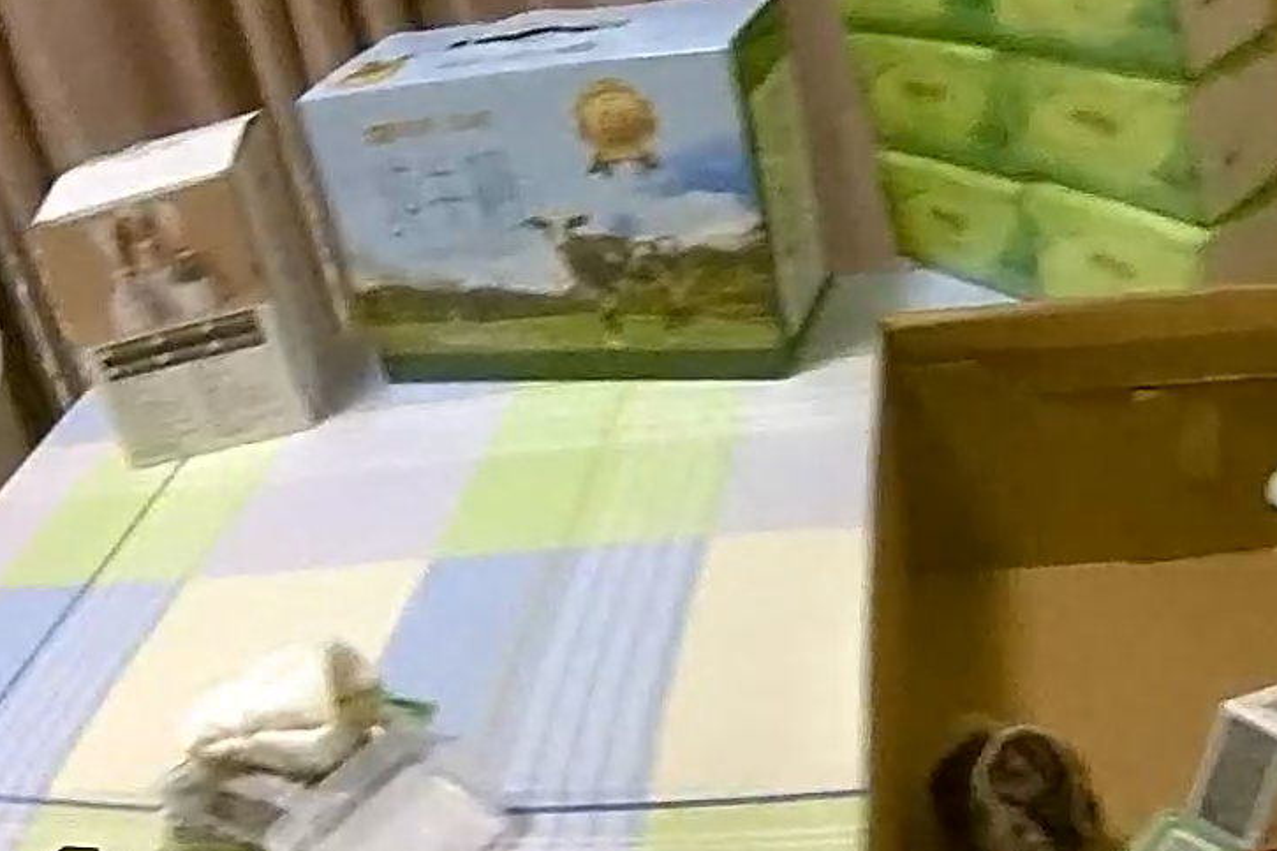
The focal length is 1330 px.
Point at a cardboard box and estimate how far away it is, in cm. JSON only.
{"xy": [543, 189], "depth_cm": 74.6}
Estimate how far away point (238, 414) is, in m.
0.84
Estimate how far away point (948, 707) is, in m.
0.52
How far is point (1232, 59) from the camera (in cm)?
58.5
